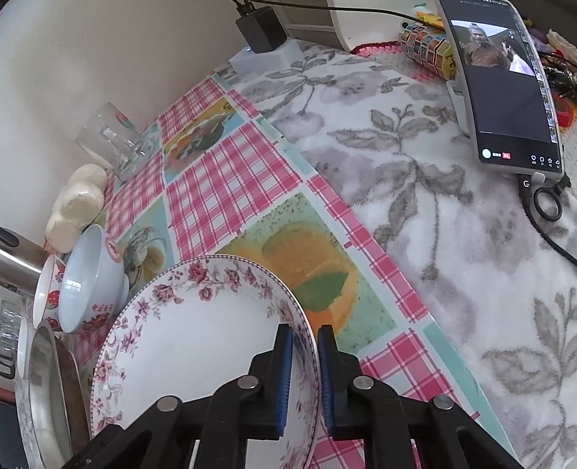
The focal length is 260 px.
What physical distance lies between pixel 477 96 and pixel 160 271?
0.944 feet

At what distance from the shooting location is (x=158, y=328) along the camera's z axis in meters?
0.170

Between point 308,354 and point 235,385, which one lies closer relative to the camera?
point 235,385

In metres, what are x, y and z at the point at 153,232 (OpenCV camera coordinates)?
(-0.141, -0.005, 0.249)

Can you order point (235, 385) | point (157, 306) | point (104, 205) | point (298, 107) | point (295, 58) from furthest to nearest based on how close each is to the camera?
point (104, 205) > point (295, 58) > point (298, 107) > point (157, 306) > point (235, 385)

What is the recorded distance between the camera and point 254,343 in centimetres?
13.8

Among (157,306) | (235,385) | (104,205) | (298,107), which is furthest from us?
(104,205)

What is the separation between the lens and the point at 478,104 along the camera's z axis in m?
0.122

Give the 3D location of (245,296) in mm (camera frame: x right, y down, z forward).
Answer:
(-26, 37, 155)

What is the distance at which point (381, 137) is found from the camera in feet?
0.610

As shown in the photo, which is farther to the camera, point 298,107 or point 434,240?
point 298,107

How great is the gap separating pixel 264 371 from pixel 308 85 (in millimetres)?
285

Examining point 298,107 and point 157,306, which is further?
point 298,107

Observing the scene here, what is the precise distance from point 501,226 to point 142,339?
0.262 meters

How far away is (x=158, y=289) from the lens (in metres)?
0.174

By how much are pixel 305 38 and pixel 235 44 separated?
6.95 inches

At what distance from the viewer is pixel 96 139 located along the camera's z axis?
11.12 inches

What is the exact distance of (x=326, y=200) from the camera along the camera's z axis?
177 millimetres

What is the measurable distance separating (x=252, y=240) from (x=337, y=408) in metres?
0.137

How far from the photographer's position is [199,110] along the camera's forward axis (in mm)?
350

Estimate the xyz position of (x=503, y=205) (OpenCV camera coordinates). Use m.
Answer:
(0.136, -0.023, 0.124)

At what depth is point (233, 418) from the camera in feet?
0.188

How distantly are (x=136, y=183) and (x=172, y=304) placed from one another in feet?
0.803
